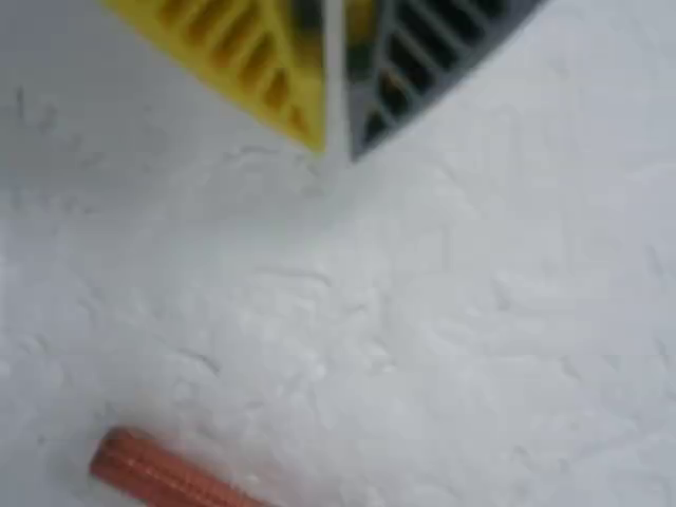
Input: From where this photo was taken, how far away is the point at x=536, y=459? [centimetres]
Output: It's roughly 13.7cm from the lens.
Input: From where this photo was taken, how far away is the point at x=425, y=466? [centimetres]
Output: It's roughly 13.8cm from the lens.
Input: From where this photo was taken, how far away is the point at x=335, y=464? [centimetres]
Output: It's roughly 14.0cm from the lens.
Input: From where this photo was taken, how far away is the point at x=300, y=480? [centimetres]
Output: It's roughly 14.2cm from the lens.
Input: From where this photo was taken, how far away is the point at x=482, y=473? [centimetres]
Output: It's roughly 13.7cm from the lens.
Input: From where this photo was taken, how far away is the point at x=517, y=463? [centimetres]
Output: It's roughly 13.7cm from the lens.
